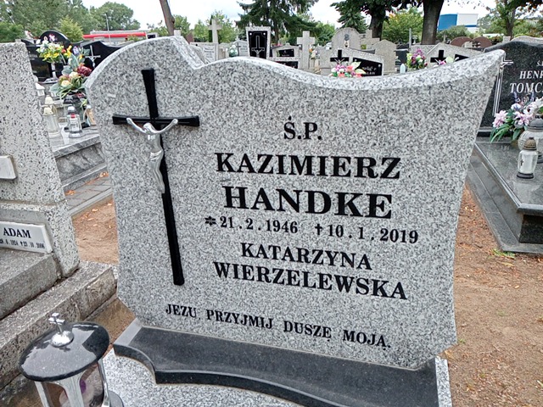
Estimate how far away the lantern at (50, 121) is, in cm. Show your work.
Opposite edges: (46, 105), (56, 137)
Real size ≈ 31.0 cm
Size in the image = √((56 − 46)² + (137 − 105)²) = 34 px
Focal length ≈ 440 px
Depth = focal length × real size ÷ size in the image = 440 × 31.0 ÷ 34 = 401.2 cm
